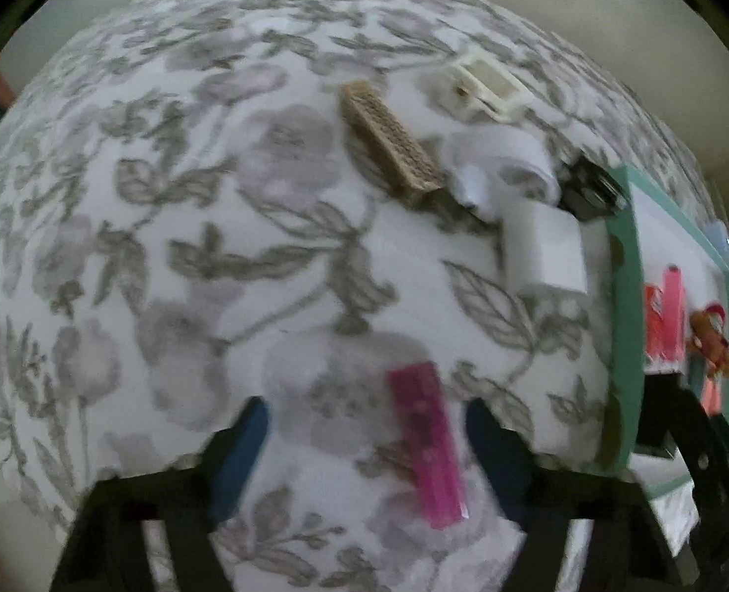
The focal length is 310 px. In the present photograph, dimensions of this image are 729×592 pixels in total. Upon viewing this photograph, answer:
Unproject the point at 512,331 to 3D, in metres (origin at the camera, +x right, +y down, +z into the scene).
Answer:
(0.073, 0.016, 0.136)

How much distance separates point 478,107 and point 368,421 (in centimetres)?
18.5

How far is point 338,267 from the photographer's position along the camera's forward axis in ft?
0.439

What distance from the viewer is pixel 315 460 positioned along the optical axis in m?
0.115

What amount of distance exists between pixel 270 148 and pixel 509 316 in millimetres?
150

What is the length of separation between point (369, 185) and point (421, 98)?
0.267 feet

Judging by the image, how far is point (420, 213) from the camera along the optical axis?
143 mm

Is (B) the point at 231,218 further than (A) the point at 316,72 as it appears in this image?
No

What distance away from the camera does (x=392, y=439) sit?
4.75 inches

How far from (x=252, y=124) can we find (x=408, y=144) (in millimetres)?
90

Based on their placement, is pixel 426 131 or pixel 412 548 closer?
pixel 412 548

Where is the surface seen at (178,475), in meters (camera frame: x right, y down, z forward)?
(-0.050, 0.047, 0.059)

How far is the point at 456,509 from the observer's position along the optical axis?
4.28 inches

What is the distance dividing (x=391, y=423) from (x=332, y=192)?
110 mm

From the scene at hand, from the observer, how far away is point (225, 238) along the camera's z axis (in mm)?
131

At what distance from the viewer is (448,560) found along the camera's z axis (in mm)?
108

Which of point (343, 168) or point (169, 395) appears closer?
point (169, 395)

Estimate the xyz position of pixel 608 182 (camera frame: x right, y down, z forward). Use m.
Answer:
(0.105, -0.052, 0.093)

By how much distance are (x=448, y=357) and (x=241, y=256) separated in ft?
0.341

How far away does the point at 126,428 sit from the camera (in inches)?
4.19

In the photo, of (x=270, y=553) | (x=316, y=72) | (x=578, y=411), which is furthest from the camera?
(x=316, y=72)

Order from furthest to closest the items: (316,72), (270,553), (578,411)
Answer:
(316,72) > (578,411) > (270,553)

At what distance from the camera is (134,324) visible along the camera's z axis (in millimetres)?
118
